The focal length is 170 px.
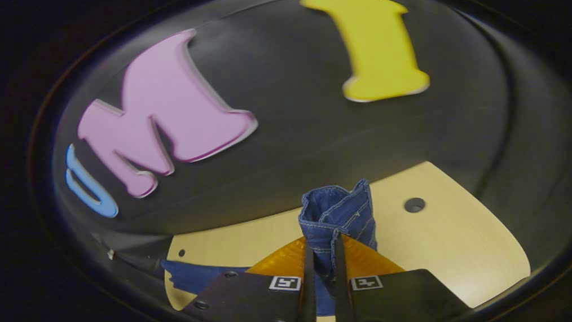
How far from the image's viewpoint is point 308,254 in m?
0.102

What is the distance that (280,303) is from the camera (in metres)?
0.046

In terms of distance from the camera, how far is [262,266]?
0.288 ft

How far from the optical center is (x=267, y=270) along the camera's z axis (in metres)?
0.082

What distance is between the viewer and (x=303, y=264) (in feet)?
0.288

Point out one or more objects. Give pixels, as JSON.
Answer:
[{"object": "bunched waist", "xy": [336, 216]}, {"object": "jeans", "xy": [193, 276]}]

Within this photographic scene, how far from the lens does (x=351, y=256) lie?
90mm

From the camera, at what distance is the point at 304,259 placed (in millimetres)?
96

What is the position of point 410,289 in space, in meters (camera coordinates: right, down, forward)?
(0.054, 0.065, 0.036)

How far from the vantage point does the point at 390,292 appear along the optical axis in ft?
0.132
